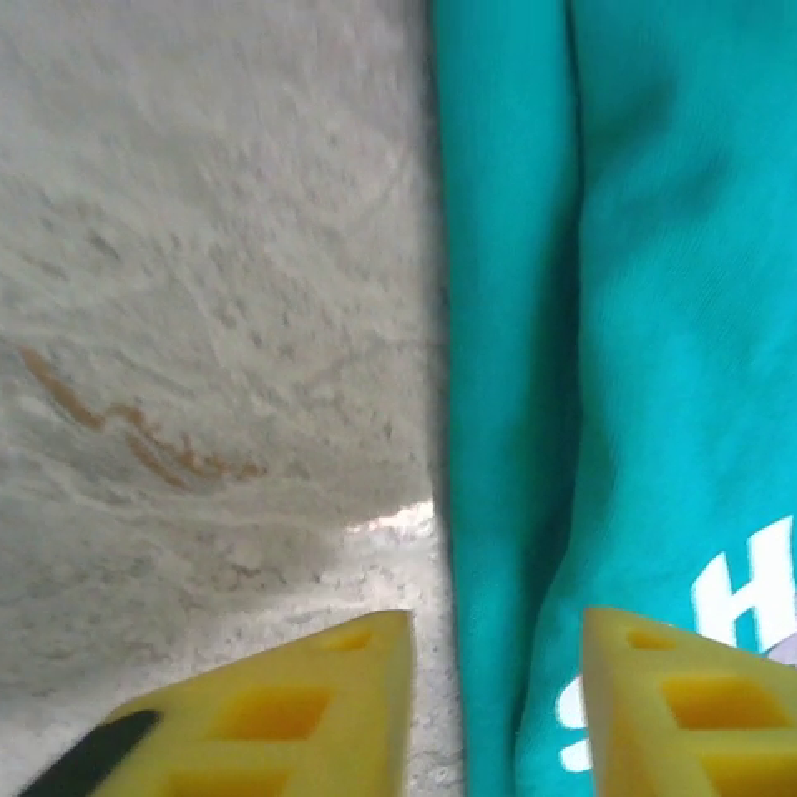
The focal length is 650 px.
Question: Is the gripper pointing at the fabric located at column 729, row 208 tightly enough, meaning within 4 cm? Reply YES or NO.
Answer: NO

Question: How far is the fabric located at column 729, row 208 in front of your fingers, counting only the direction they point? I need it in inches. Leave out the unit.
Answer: 0.9

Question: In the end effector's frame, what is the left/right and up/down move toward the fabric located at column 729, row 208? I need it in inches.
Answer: right by 1.3, up by 2.2

